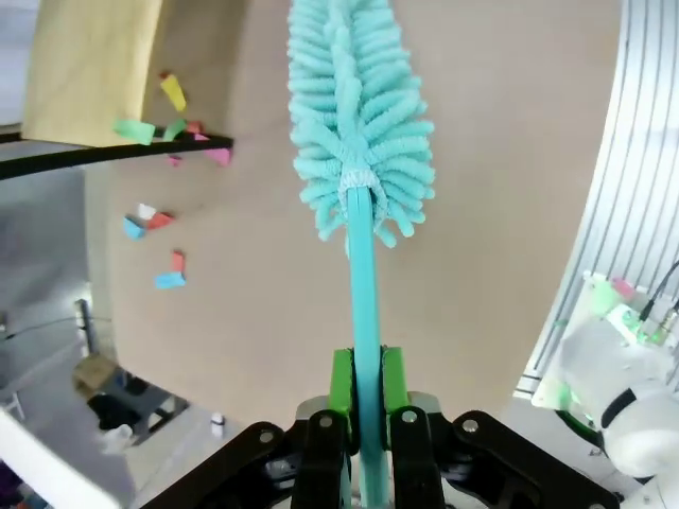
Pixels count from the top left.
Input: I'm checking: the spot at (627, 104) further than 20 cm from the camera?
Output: Yep
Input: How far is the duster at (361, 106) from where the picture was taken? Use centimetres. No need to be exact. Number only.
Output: 15
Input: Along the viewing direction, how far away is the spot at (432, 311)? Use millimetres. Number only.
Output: 422
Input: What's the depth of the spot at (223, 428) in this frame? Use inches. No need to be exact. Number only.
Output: 70
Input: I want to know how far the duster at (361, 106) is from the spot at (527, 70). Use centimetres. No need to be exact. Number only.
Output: 27
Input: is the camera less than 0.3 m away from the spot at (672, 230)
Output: Nope
